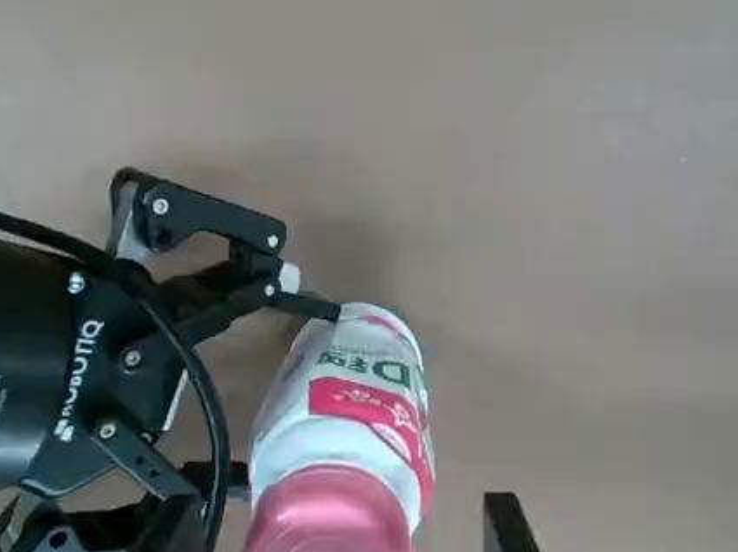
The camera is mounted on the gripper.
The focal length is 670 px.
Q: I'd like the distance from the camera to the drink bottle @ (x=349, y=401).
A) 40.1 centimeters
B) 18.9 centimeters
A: B) 18.9 centimeters
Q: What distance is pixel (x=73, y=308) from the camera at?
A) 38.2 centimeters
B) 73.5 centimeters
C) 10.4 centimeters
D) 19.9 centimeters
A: D) 19.9 centimeters
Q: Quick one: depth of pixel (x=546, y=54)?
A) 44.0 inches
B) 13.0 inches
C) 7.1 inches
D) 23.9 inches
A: B) 13.0 inches
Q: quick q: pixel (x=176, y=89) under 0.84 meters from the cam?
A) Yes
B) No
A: A) Yes
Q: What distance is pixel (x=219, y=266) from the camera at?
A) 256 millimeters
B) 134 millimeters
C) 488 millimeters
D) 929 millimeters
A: A) 256 millimeters
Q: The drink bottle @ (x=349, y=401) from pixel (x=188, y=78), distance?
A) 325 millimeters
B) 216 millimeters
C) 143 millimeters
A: B) 216 millimeters
